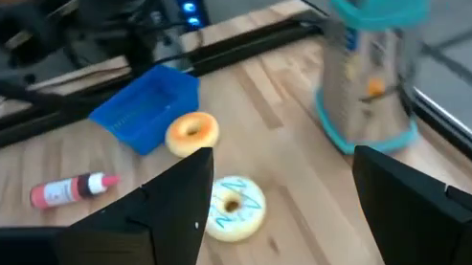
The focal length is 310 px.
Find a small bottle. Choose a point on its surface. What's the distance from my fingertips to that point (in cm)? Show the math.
Where the fingertips would meet: at (290, 164), depth ≈ 10.9 cm
Small bottle: at (55, 193), depth ≈ 42.5 cm
Ahead = object depth - fingertip depth = 42.5 - 10.9 = 31.6 cm
Right of the fingertips ≈ -29.2 cm
Down from the fingertips ≈ 9.5 cm
Total distance = √(ahead² + right² + down²) = √(31.6² + (-29.2)² + 9.5²) = 44.1 cm
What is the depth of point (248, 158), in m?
0.46
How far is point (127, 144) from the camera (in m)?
0.51
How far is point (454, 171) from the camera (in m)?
0.39
